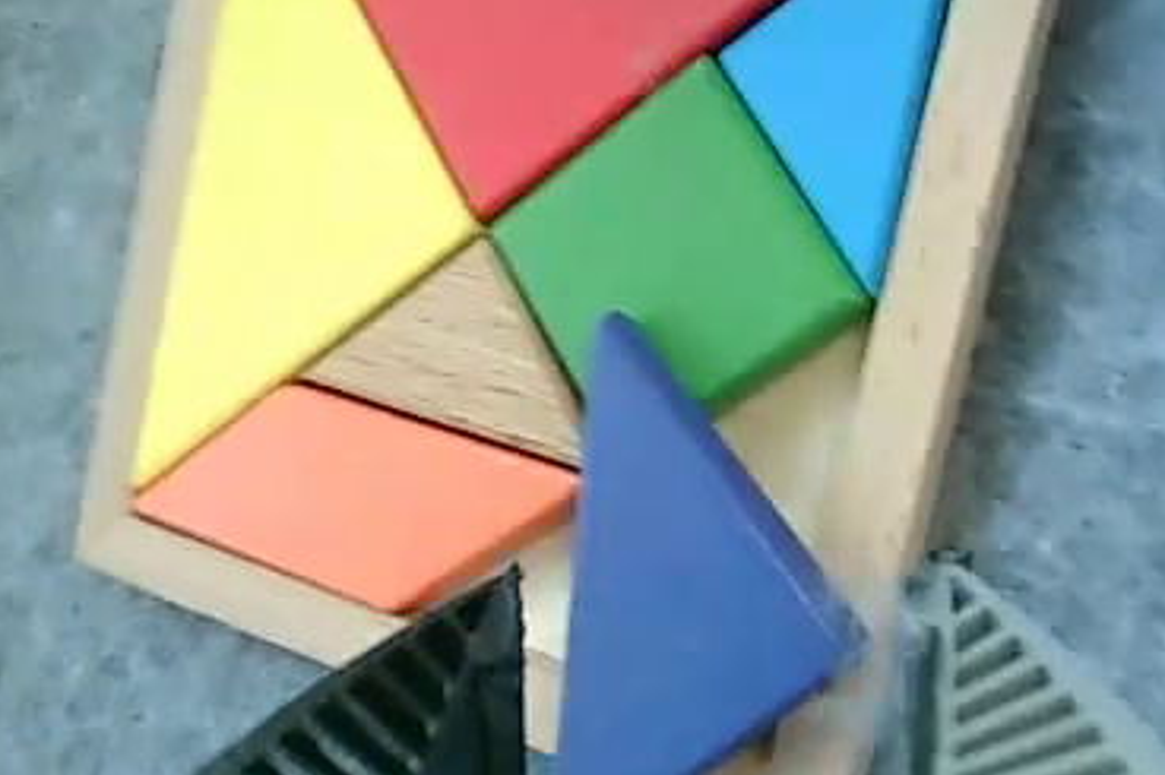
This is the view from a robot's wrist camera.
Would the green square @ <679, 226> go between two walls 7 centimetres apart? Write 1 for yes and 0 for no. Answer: 1
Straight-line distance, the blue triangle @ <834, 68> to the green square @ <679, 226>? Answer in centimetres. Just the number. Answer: 2.5
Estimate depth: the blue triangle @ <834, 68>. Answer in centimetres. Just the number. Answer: 16.1
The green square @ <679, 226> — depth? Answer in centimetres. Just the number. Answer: 16.8
